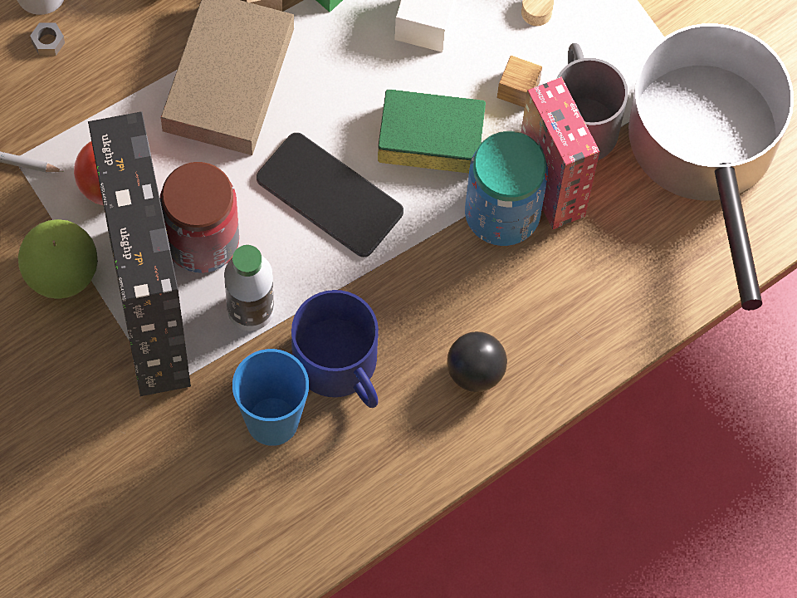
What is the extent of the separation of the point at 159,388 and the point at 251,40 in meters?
0.41

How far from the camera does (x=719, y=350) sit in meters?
3.63

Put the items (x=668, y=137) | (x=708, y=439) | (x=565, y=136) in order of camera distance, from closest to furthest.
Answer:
(x=565, y=136) → (x=668, y=137) → (x=708, y=439)

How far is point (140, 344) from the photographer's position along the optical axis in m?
2.81

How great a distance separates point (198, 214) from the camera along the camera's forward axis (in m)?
2.89

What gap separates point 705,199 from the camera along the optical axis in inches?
119.82

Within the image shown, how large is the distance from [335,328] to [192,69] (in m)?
0.33

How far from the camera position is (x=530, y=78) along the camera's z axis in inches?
120.17

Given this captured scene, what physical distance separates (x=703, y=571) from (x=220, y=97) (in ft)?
3.08

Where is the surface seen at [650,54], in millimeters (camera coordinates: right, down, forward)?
(271, -263, 3003)

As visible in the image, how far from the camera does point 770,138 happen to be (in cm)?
307.0

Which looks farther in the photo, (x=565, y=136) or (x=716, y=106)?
(x=716, y=106)

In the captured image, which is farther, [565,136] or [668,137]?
[668,137]

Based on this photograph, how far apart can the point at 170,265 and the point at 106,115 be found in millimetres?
414

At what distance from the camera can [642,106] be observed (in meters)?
3.08

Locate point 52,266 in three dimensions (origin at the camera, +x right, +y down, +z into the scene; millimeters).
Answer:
(-362, -34, 2921)

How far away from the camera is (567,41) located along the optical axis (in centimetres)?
311.2

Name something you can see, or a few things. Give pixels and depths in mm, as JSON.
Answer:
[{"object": "mug", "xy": [337, 345], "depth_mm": 2971}, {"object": "ball", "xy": [476, 361], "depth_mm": 2907}]
